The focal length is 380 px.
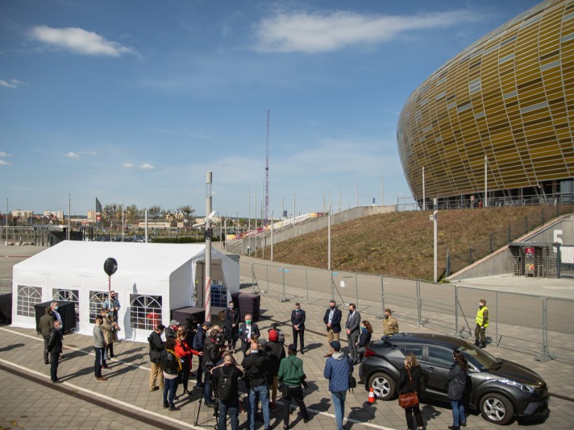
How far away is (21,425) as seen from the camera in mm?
7194

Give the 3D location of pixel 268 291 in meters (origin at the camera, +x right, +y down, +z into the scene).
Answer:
(-1.11, 4.67, 22.87)

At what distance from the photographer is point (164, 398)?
8025mm

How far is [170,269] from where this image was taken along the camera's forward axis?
1285cm

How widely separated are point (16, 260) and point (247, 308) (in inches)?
1372

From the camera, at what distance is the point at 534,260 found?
2738cm

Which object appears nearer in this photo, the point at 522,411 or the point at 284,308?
the point at 522,411

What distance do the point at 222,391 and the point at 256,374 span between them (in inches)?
28.4

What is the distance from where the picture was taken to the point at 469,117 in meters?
54.4

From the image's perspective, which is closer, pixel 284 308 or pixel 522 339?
pixel 522 339

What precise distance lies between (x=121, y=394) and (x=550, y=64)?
5355cm

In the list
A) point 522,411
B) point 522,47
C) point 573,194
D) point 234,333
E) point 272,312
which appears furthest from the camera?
point 522,47

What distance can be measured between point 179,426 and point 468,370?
5.95 meters

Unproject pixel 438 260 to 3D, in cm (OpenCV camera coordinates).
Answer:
(1169, 351, 2941)

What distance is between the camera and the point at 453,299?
1936 centimetres

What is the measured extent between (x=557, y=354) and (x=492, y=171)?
1871 inches

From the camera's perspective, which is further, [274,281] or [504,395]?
[274,281]

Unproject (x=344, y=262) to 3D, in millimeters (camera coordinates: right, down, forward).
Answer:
(5313, 4444, 35105)

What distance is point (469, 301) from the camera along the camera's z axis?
18.8 meters

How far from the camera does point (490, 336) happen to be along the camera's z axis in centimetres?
1359

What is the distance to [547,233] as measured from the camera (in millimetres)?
29488

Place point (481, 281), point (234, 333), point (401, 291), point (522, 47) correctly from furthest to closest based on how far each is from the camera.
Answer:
point (522, 47)
point (481, 281)
point (401, 291)
point (234, 333)

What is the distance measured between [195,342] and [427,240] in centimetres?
2969
